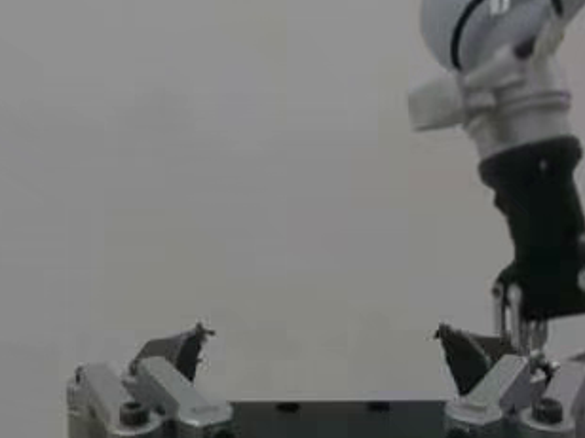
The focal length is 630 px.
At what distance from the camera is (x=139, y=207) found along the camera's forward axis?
0.659m

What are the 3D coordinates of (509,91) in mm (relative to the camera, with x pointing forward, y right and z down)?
(382, 134, -78)

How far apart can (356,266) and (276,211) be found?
107mm

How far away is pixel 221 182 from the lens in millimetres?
676

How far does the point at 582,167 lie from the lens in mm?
767

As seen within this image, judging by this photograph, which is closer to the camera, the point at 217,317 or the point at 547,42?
the point at 547,42

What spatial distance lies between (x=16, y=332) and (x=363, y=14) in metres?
0.515

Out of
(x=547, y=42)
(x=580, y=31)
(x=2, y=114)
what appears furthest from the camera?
(x=580, y=31)

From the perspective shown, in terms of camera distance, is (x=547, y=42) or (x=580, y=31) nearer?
(x=547, y=42)

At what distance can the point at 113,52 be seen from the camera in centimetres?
66.9

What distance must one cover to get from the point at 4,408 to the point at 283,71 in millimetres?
456

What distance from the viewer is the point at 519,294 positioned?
1.327ft

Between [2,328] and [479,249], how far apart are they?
0.520 metres

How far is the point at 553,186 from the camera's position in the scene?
385mm

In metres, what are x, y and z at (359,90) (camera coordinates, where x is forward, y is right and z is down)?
(0.713, 0.077, -0.148)

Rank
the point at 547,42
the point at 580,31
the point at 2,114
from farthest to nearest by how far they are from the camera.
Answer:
the point at 580,31
the point at 2,114
the point at 547,42

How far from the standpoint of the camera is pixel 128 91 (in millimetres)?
668

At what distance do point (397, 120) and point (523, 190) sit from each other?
0.340m

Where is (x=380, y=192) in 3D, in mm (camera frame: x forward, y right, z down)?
(706, 100, -30)

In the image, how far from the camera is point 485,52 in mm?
384

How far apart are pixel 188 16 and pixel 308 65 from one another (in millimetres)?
144

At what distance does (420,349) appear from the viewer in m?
0.696

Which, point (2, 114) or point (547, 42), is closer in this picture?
point (547, 42)
